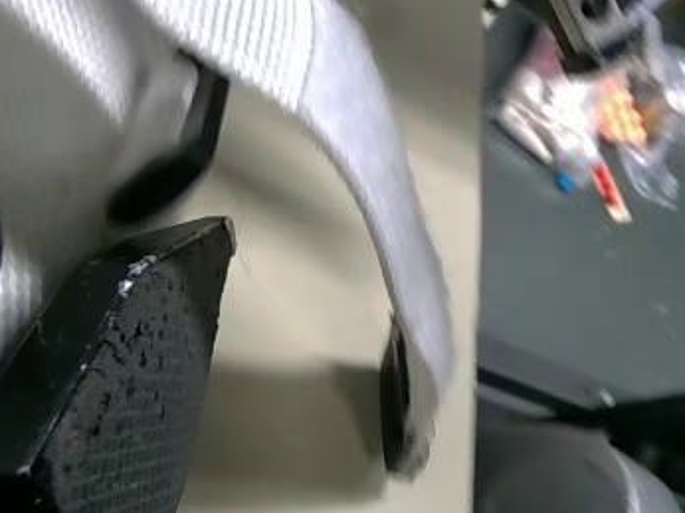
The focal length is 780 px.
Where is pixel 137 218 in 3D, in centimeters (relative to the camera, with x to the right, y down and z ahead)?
(-2.8, -0.5, 11.1)

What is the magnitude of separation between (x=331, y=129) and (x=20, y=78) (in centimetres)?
3.3

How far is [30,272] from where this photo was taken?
0.087m

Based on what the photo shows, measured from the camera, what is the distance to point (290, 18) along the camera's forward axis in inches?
3.48

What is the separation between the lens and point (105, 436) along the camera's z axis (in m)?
0.068

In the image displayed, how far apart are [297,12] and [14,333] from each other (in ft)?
0.150

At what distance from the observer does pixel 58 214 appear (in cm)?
9.1

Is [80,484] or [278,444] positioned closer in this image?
[80,484]

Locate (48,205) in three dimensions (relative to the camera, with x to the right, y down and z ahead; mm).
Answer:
(-32, -6, 88)

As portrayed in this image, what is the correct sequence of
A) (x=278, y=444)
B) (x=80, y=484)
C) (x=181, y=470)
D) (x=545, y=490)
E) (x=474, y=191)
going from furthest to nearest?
(x=545, y=490) → (x=474, y=191) → (x=278, y=444) → (x=181, y=470) → (x=80, y=484)

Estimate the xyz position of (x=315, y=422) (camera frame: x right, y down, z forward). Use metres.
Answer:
(-0.005, 0.031, 0.152)

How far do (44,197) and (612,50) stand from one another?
10.6 centimetres

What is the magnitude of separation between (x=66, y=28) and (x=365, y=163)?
3.9 centimetres

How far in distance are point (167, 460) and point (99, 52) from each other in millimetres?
42

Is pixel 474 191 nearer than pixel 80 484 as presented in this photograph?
No

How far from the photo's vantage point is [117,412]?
70 mm

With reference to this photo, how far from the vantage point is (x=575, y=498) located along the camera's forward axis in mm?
314

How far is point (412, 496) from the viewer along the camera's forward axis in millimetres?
156

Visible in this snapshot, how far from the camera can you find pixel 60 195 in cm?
9.0

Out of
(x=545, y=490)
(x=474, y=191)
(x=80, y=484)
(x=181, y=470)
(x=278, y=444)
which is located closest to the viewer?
(x=80, y=484)

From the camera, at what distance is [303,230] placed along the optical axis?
16.9 cm

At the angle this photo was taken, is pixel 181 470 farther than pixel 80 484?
Yes

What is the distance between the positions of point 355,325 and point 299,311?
0.044ft
